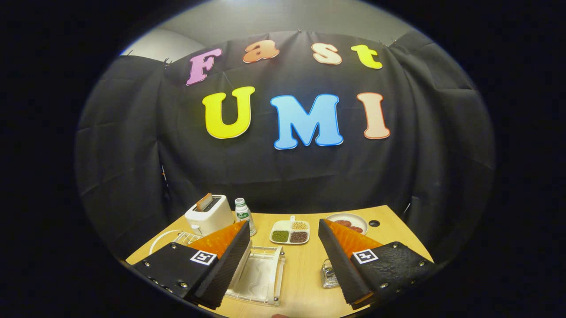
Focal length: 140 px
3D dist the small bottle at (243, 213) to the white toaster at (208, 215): 5.2 in
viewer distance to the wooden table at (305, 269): 13.1 in
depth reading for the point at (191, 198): 29.5 in
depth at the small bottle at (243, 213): 18.9 in
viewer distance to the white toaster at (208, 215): 16.4 in
